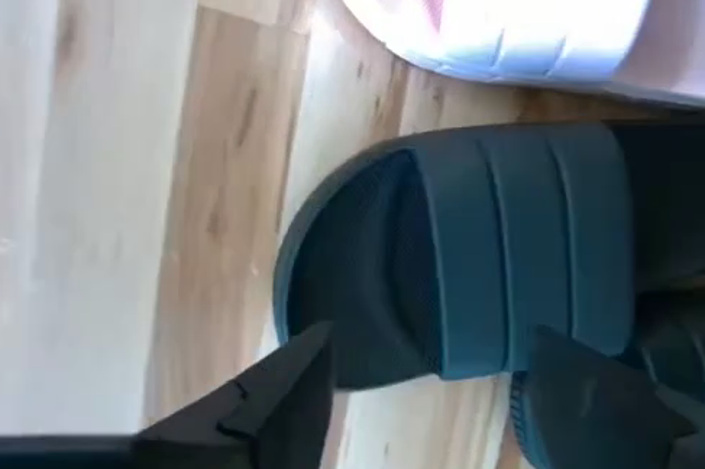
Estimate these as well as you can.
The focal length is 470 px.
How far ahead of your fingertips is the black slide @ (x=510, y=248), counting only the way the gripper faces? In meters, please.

0.070 meters

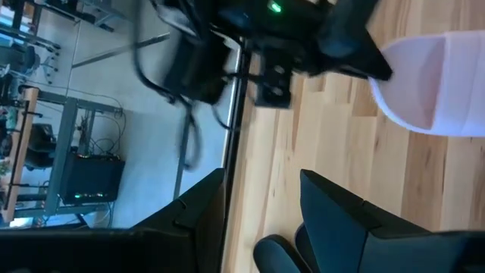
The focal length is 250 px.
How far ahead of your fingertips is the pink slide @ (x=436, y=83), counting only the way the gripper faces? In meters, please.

0.123 meters

